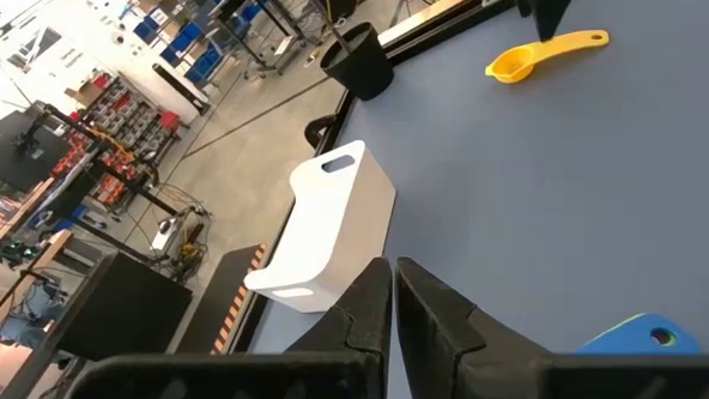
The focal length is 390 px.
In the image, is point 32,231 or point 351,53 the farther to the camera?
point 32,231

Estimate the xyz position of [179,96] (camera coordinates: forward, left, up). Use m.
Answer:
(5.660, 2.554, 1.496)

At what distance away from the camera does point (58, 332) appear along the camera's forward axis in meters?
2.146

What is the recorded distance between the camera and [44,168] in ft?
9.358

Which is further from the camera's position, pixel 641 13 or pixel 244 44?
pixel 244 44

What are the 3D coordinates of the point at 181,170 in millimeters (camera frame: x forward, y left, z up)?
(5211, 2323, 383)

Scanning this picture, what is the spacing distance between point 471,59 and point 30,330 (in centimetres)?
293.2

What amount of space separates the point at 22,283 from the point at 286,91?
9.964 ft

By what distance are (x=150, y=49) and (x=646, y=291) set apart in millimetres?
6334

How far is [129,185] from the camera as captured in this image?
11.114ft

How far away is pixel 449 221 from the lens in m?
0.422

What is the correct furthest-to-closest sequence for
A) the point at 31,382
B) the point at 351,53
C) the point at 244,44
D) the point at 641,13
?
the point at 244,44 > the point at 31,382 > the point at 351,53 > the point at 641,13

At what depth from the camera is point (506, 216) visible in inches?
14.81

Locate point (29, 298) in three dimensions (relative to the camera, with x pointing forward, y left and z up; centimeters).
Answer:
(240.6, 203.9, -62.5)

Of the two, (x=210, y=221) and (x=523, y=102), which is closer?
(x=523, y=102)

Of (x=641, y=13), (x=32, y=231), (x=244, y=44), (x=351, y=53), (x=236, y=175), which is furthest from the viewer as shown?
(x=244, y=44)

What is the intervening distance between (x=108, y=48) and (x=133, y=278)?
160.63 inches

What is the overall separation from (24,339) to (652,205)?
10.140 ft

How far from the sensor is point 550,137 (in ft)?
1.317

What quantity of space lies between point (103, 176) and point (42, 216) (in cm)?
52.3

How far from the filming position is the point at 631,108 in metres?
0.360

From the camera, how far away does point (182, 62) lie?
18.428 feet

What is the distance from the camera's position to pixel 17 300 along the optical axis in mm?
2331
